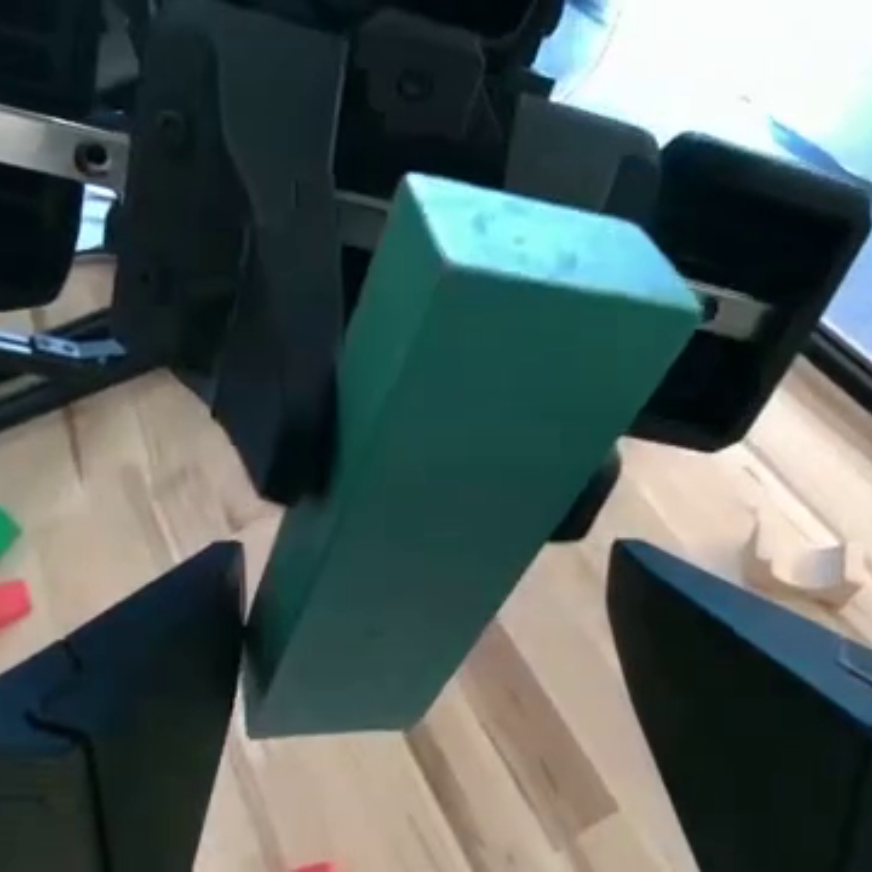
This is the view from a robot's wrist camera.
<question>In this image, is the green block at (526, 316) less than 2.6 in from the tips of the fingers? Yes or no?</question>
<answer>yes</answer>
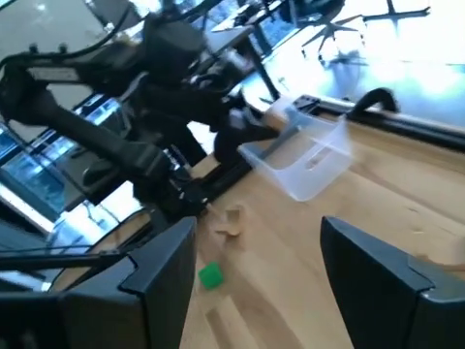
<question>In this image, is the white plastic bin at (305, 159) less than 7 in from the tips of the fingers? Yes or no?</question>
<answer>no</answer>
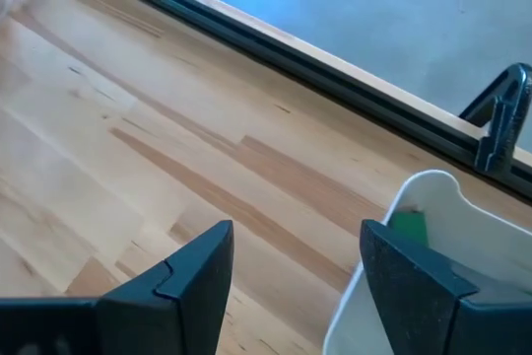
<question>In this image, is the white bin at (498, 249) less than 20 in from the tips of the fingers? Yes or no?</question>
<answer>yes</answer>
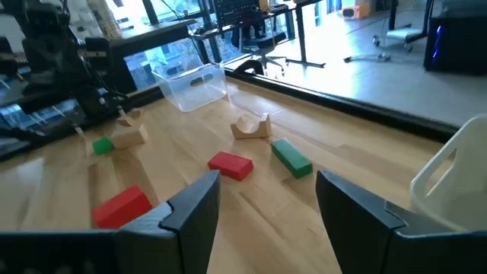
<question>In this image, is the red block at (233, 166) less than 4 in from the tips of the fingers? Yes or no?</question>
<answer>no</answer>
